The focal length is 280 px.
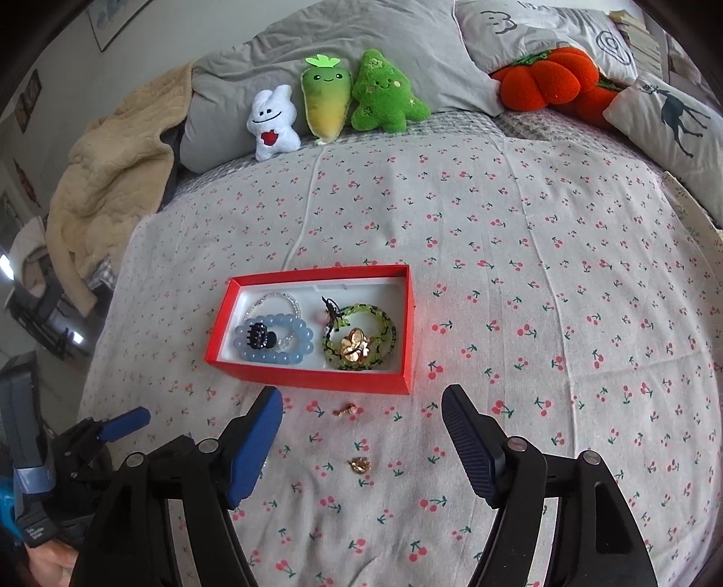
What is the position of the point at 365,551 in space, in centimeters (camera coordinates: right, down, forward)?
(0.2, 17.3, 15.4)

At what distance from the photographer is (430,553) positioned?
142 millimetres

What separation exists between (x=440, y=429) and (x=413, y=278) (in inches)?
5.73

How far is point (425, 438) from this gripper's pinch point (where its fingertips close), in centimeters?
9.8

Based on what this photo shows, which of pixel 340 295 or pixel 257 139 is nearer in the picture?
pixel 340 295

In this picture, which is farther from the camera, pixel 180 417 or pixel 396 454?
pixel 180 417

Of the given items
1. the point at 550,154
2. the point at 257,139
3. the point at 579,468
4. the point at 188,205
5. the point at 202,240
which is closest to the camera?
the point at 579,468

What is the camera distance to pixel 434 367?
228 mm

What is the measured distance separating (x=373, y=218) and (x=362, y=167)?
4.09 inches

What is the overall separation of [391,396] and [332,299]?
98 millimetres

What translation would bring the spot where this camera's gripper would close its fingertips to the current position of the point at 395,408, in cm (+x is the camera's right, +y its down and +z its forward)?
(2.5, 3.8, 8.9)

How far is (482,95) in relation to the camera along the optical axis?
477mm

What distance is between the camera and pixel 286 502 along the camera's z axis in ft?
0.618

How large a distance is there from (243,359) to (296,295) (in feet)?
0.252

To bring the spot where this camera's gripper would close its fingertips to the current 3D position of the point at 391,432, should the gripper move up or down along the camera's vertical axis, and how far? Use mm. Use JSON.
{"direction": "down", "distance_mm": 54}

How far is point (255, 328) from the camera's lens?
0.229m

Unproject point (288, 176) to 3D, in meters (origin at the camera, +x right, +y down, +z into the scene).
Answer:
(-0.121, -0.231, 0.403)

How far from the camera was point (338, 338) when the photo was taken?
0.226 metres

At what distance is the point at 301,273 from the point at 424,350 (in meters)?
0.129

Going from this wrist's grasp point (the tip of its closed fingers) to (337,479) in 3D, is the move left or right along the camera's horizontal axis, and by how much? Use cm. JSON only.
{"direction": "left", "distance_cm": 2.1}

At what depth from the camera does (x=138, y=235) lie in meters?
0.540

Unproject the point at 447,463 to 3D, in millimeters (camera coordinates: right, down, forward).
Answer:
(62, 107, 179)

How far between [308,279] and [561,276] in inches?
10.19

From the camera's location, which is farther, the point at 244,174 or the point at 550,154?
the point at 244,174

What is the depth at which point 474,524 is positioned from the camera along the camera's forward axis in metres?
0.146

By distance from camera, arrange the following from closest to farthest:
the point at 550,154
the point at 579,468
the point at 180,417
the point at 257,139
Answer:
the point at 579,468 → the point at 180,417 → the point at 550,154 → the point at 257,139

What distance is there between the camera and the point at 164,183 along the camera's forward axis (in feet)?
1.989
